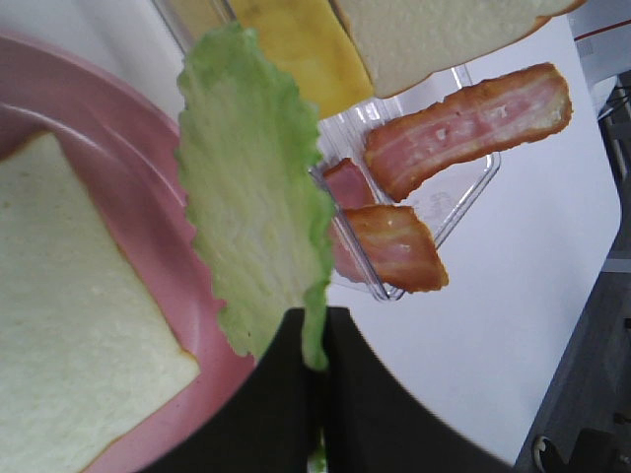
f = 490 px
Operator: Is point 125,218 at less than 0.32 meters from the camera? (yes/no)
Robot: Yes.
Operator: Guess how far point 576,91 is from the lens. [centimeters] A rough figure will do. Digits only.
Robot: 51
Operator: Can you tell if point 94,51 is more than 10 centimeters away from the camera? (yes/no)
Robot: Yes.
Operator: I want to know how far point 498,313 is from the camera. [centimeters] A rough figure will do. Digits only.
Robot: 40
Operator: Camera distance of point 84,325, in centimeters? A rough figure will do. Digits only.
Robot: 17
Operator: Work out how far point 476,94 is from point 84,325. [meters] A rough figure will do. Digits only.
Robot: 0.24
